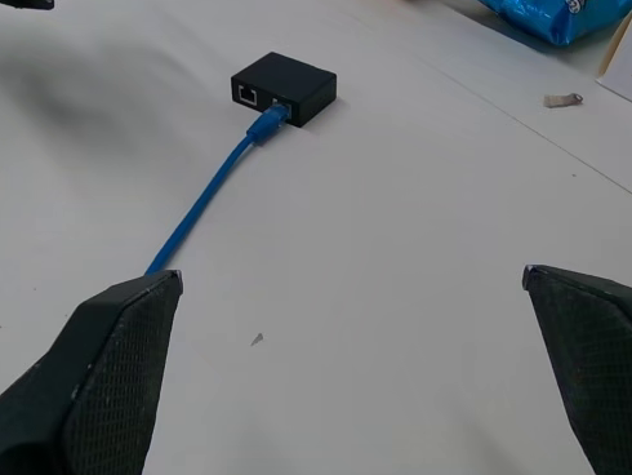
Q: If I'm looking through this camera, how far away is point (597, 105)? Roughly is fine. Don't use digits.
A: Thirty-seven centimetres
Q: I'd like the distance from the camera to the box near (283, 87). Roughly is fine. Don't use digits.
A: Thirty-two centimetres
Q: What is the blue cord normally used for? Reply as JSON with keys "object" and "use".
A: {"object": "Ethernet cable", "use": "connecting devices to a wired network"}
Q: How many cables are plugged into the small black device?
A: One cable is plugged into it.
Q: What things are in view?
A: Black network box, blue cable, blue shiny packet, gripper fingers, white table
